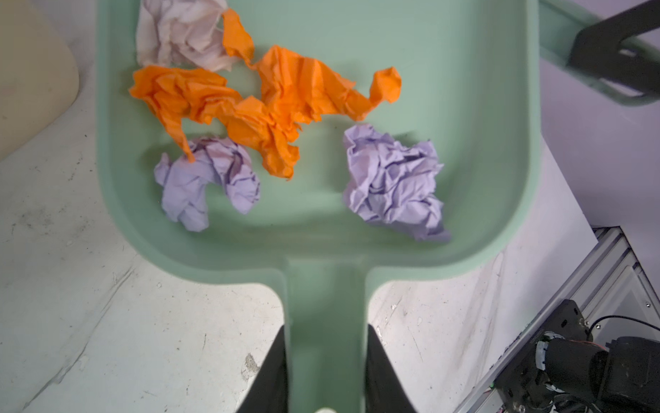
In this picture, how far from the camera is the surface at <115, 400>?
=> 211 millimetres
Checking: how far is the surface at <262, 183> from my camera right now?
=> 97 millimetres
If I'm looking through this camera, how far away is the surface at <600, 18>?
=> 114 millimetres
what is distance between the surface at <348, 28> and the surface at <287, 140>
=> 48 millimetres
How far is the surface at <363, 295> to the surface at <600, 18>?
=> 165 millimetres
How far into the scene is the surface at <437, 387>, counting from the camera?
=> 305 millimetres
